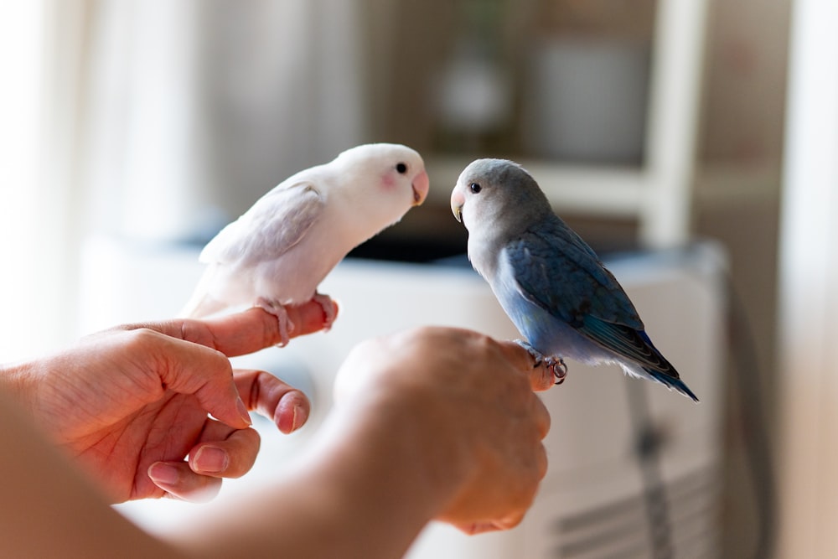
Query: Give an estimate of the distance between the blue-gray bird @ <551, 276> and the white bird @ <307, 232>. In metres, please. Just the number.
Result: 0.104
Query: Any idea how far the spot at <562, 334> is from the spot at <569, 310>, in metres? Just the number.
Result: 0.012
Query: What's the camera depth reading for the white bird @ <307, 232>, in metres? Just the number.
Result: 0.549
Query: Estimate the distance from the camera to the spot at <404, 475>. In metres, please. Just the number.
Result: 0.507
Query: Tell me how far into the scene the blue-gray bird @ <551, 276> sits, measured from the camera. In metres, please. Just the number.
Result: 0.520
Query: From where this photo was taken, how far away is the spot at <569, 310>, in metres? Just the number.
Result: 0.521
Query: Is the separation between the spot at <562, 334> and the camera under 0.9 m? Answer yes or no.
Result: Yes
Query: How far is the spot at <523, 298> from where the picture was taken, in metres? Just the number.
Result: 0.527
